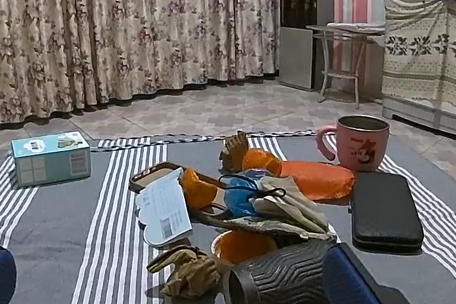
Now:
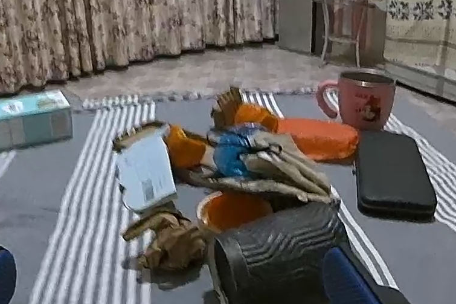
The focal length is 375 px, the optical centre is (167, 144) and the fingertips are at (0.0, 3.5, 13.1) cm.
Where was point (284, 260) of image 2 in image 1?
[288, 287]
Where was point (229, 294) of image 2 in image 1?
out of view
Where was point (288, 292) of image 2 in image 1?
out of view
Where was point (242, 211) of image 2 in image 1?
[251, 247]
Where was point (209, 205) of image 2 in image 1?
[222, 242]
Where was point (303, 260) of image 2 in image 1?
[304, 288]
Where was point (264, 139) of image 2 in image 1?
[269, 183]
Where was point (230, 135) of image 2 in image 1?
[239, 179]
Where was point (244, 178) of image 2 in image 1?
[253, 218]
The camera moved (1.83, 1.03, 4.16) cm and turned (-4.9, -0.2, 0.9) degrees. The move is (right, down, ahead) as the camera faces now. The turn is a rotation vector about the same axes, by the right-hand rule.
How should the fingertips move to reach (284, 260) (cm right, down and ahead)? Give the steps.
In image 1: (288, 287)
Lens distortion: too large to triangulate
Depth ≈ 18.9 cm
Right of the camera ≈ 6.4 cm
Down from the camera ≈ 6.2 cm
From the fingertips = (right, down, depth) − fingertips = (6.4, 6.2, 18.9) − (0.0, 3.5, 13.1) = (6.4, 2.7, 5.8) cm
Between the fingers? no
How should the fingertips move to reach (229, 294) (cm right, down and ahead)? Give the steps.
In image 1: out of view, so can't triangulate
Depth ≈ 20.2 cm
Right of the camera ≈ 3.6 cm
Down from the camera ≈ 8.7 cm
From the fingertips = (right, down, depth) − fingertips = (3.6, 8.7, 20.2) − (0.0, 3.5, 13.1) = (3.6, 5.2, 7.1) cm
Between the fingers? no
